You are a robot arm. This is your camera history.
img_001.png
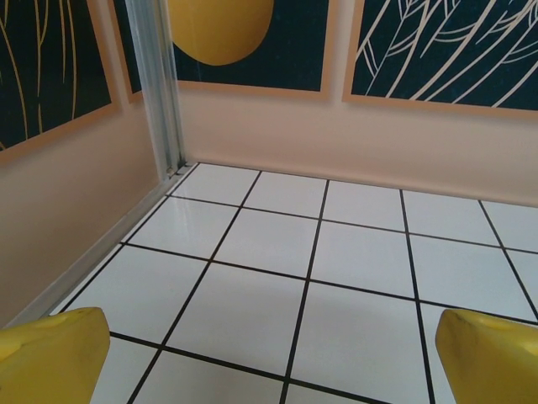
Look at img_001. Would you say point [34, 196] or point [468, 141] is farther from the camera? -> Point [468, 141]
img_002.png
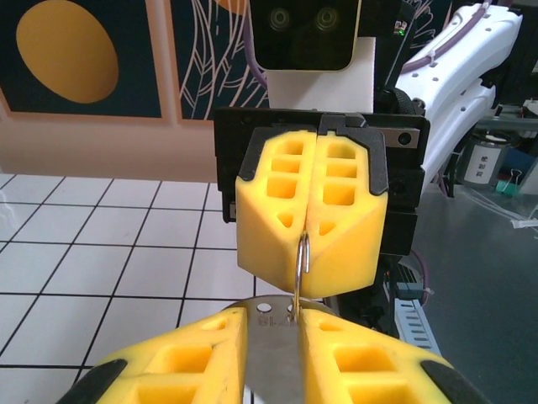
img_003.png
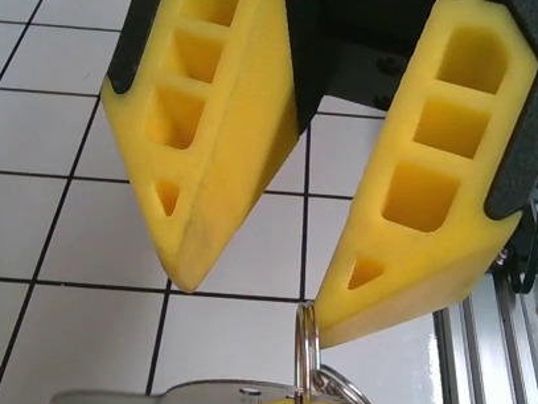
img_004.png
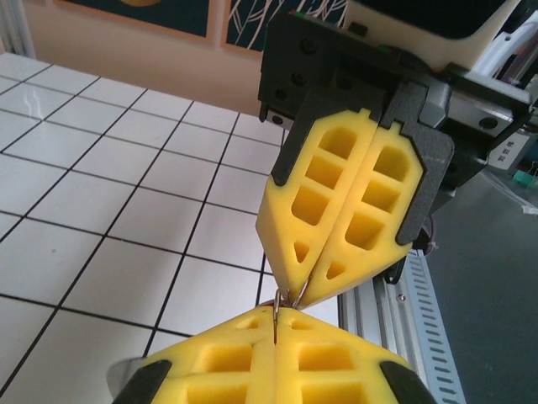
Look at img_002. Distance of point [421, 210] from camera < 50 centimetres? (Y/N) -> N
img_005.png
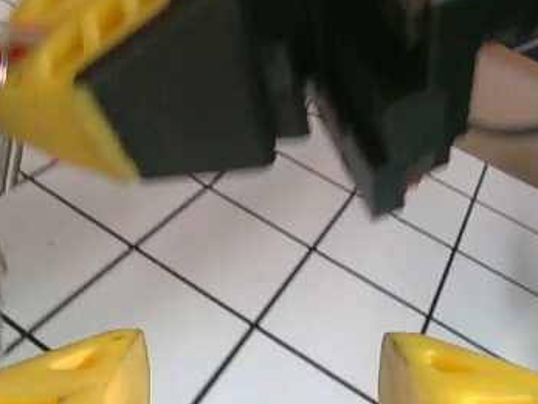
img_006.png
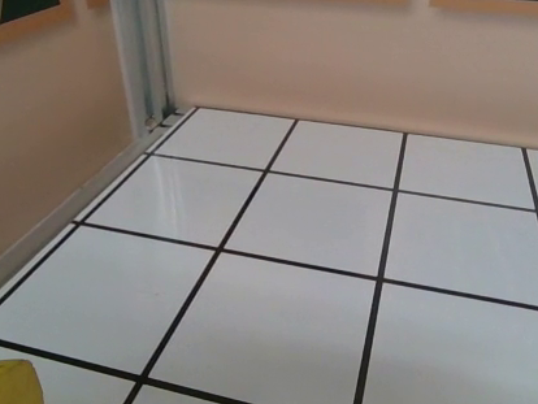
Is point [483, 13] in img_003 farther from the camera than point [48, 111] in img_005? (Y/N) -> N
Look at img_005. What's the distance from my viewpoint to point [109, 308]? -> Roughly 38.8 centimetres
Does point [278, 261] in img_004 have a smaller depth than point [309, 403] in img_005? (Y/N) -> Y
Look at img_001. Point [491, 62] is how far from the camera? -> Roughly 39.0 centimetres
